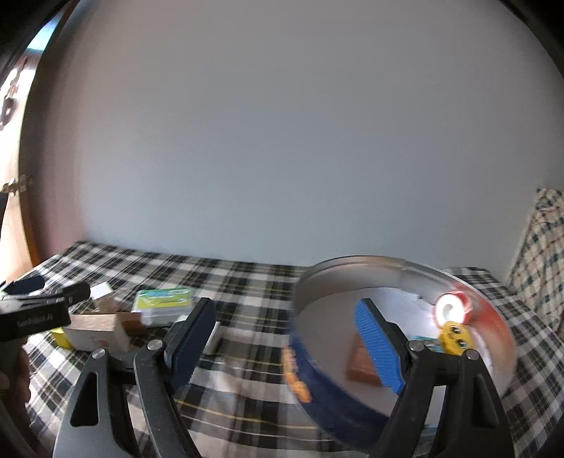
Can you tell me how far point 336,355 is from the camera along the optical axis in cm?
20.0

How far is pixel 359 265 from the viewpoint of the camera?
0.305m

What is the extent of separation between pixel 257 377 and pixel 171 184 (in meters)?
0.369

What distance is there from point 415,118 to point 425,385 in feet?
1.411

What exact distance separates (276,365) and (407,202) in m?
0.359

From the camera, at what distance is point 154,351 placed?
0.202 feet

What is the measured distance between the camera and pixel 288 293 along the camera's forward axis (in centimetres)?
32.3

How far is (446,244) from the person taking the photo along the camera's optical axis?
0.391 meters

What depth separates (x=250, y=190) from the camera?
0.373 metres

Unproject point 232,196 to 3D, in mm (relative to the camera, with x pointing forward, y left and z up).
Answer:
(378, 93, 83)

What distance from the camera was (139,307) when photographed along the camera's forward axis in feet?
0.693

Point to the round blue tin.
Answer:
(353, 395)

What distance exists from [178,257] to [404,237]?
46.0cm

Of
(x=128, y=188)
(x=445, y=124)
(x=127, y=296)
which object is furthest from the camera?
(x=128, y=188)

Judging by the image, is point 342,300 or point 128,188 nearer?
point 342,300

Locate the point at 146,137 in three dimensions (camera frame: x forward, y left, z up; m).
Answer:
(0.341, 0.283, 0.216)

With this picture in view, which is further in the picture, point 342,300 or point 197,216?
point 197,216

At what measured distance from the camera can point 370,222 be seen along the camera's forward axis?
383mm
